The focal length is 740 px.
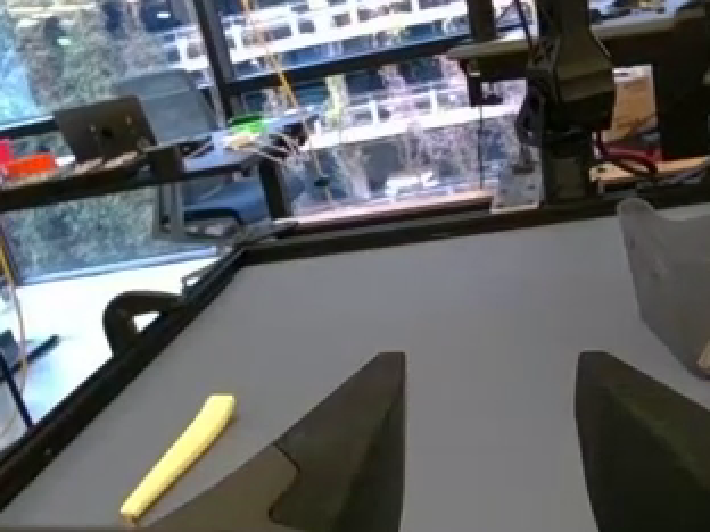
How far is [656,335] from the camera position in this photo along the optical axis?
1.584ft

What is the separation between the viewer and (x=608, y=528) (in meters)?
0.089

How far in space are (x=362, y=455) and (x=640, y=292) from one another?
46.9cm

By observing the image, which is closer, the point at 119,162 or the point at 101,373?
the point at 101,373

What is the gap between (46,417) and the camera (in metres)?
0.554

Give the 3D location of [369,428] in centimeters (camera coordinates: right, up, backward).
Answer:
(0.2, -1.7, -7.9)

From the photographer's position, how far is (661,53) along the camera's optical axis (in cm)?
104.6

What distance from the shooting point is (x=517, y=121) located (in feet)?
2.492

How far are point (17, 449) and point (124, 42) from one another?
312.4cm

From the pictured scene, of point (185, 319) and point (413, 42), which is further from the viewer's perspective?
point (413, 42)

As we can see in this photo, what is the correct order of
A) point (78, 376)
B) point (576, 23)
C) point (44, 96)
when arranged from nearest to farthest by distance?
1. point (576, 23)
2. point (78, 376)
3. point (44, 96)

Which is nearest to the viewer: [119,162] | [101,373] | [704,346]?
[704,346]

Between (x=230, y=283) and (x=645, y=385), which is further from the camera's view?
(x=230, y=283)

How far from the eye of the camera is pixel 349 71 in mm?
3216

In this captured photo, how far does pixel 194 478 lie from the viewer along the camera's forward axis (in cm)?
46.0

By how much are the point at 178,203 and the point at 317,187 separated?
815 mm

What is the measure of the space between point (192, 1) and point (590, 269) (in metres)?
2.985

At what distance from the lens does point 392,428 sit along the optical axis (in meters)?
0.085

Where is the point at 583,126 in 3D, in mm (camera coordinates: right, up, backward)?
(228, 139, -712)

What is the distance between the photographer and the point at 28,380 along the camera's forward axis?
9.632ft

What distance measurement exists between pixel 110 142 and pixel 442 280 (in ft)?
6.777

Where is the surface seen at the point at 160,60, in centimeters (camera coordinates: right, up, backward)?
(-85.4, 91.4, -333.2)

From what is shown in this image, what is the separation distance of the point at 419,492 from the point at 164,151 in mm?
2024
